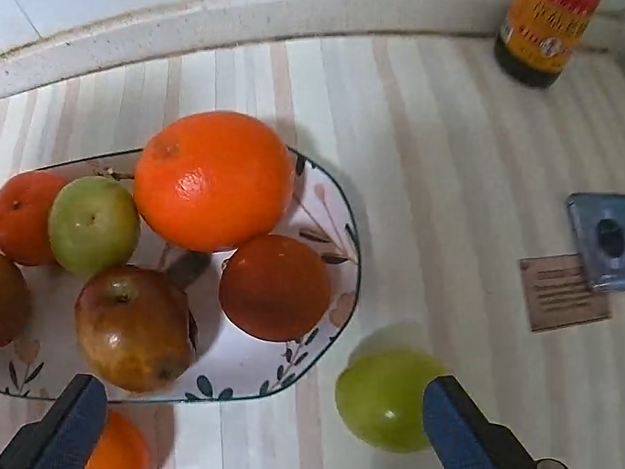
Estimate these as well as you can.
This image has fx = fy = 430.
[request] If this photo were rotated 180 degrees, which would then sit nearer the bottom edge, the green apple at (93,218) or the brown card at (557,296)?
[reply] The green apple.
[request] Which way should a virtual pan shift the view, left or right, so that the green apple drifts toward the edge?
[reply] Right.
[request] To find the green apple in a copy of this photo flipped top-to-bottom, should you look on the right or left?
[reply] Left.
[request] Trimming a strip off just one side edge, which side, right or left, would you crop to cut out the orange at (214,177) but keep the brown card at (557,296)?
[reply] Left.
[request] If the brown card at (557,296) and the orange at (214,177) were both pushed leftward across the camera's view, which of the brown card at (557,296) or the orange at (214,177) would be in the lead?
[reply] The orange.
